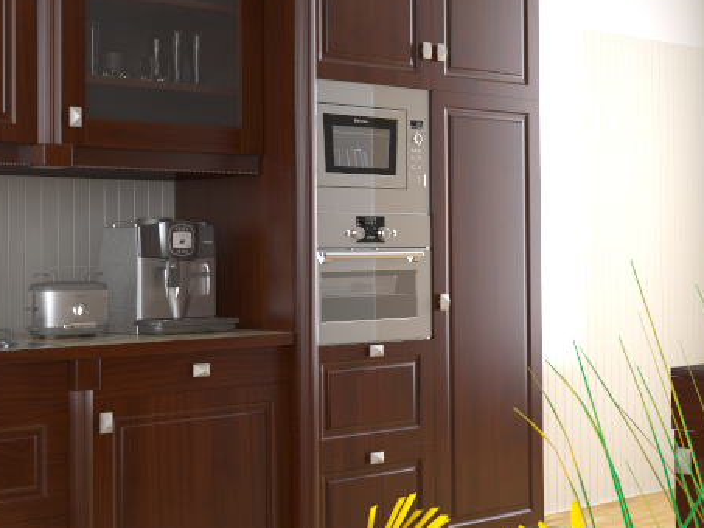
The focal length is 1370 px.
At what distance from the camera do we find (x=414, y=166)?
4161mm

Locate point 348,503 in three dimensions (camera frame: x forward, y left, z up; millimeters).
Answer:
(3984, 7, -690)

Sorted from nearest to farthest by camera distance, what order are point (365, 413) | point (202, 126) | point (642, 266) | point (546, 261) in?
point (202, 126) → point (365, 413) → point (546, 261) → point (642, 266)

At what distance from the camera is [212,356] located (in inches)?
144

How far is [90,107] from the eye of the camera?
3567 millimetres

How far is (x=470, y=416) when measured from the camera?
14.1 ft

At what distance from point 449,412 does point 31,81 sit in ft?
5.39

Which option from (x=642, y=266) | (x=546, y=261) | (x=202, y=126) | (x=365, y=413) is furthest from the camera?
(x=642, y=266)

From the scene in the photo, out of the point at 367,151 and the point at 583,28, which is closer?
the point at 367,151

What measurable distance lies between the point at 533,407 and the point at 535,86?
1.06 metres

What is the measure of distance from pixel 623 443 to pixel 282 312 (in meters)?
2.37

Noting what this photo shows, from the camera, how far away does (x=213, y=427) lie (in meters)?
3.67

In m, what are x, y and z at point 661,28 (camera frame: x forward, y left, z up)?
(5.92, -1.35, 1.03)

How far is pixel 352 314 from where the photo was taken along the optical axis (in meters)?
4.00

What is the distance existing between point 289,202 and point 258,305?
1.06 ft

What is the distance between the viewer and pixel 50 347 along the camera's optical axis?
3.32 metres

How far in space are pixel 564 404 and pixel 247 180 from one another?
2058mm

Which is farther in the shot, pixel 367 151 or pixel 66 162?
pixel 367 151

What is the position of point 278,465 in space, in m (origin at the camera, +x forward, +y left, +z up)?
(3.82, 0.20, -0.55)

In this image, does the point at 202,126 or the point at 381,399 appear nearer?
the point at 202,126

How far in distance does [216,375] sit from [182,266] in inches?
13.9

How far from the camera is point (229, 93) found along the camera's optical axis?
12.6ft

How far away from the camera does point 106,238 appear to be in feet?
12.8
